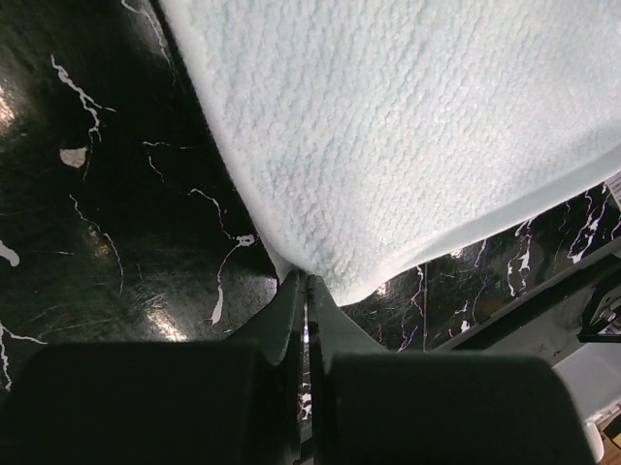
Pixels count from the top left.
> Estimate how far from the lens the surface at 302,110 is.
4.5 inches
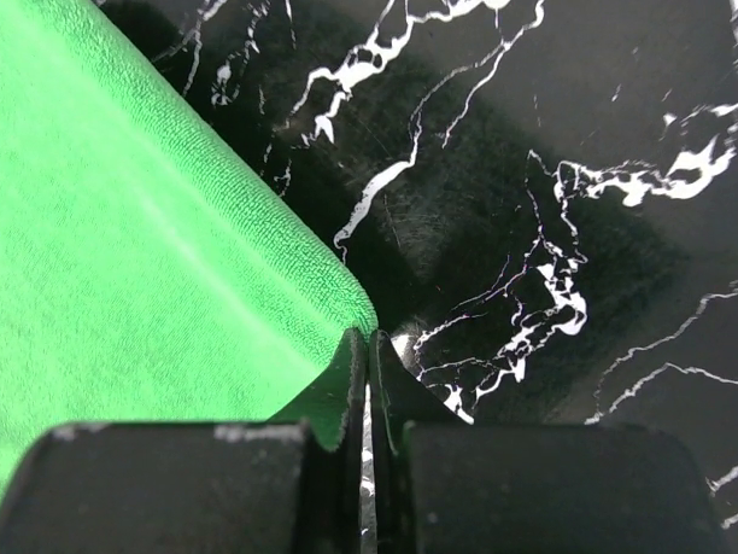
> Estimate how far from the lens the surface at 332,151 is.
8.4 inches
